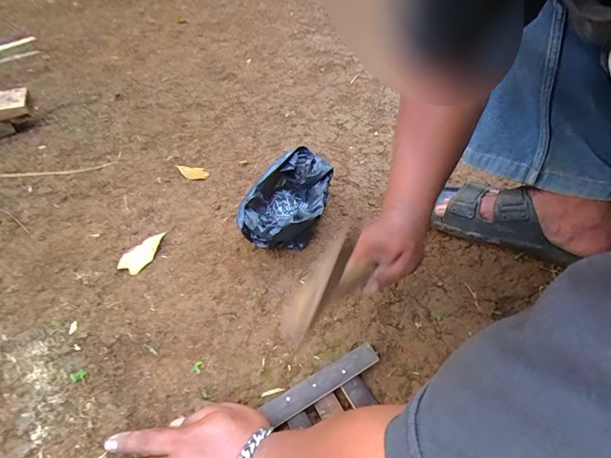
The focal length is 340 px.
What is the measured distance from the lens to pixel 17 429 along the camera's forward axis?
1.258ft

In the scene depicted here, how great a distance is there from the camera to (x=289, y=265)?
0.542m

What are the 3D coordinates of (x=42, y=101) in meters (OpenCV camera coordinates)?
(-0.741, -0.361, 0.965)

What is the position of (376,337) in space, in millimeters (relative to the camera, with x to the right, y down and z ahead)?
(93, 143, 451)

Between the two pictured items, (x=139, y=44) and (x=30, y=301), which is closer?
(x=30, y=301)

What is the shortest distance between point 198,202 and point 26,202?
337mm

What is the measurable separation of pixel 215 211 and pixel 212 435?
0.397 m

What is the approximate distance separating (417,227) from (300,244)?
220 mm

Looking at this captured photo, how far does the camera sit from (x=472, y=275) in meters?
0.517

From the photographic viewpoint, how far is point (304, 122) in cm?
86.1

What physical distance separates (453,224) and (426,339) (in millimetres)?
204

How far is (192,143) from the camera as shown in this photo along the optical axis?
797 mm

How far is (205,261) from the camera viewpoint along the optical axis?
1.815 ft

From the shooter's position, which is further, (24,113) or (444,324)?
(24,113)

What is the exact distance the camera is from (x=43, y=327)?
0.475 meters

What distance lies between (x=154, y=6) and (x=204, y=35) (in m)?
0.618

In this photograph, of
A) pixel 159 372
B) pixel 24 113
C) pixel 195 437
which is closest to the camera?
pixel 195 437

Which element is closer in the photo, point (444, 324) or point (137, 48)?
point (444, 324)

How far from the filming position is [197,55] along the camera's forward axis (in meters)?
1.197

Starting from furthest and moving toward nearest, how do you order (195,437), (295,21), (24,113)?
(295,21)
(24,113)
(195,437)

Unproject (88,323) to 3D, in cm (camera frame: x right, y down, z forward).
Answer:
(-30.2, 13.2, 47.8)

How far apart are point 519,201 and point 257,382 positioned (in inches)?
17.86

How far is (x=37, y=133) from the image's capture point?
0.841 m
